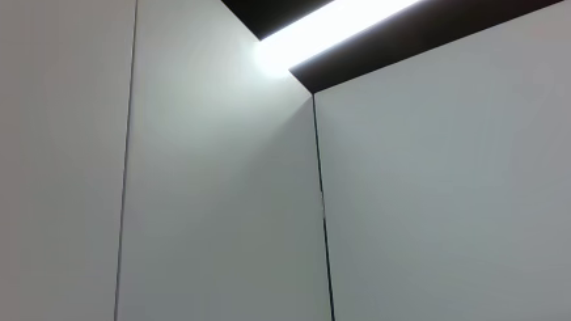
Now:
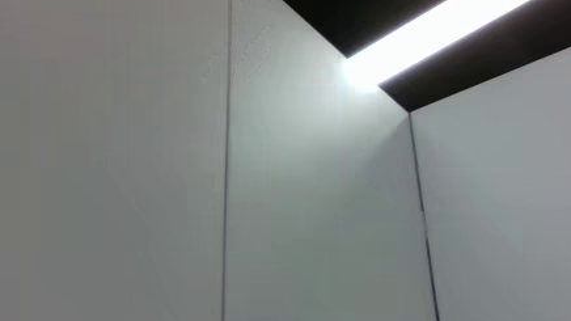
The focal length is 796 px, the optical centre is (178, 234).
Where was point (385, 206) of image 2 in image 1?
[286, 186]
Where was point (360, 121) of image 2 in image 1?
[265, 101]
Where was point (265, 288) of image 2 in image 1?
[163, 264]
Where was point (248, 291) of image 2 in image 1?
[146, 266]
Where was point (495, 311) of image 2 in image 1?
[386, 292]
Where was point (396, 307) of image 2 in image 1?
[292, 286]
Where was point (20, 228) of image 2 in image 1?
out of view
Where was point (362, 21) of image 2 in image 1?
[273, 4]
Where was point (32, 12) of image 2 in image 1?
out of view
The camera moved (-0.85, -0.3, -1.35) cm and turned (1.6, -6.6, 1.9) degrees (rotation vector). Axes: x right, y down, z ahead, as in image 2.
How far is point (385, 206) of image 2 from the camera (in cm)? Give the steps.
Same point in image 1: (286, 186)
Lens distortion: small
Without the rotation = (286, 186) rotated by (-1.6, 6.6, -1.9) degrees = (380, 202)
Shift in x = 380 - 385 = -5 px, too small to triangulate
Estimated depth ~ 96.7 cm
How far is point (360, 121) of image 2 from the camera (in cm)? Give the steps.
Same point in image 1: (265, 101)
Lens distortion: small
Without the rotation = (265, 101) rotated by (-1.6, 6.6, -1.9) degrees = (355, 117)
Shift in x = 355 - 360 = -5 px, too small to triangulate
Estimated depth ~ 99.0 cm
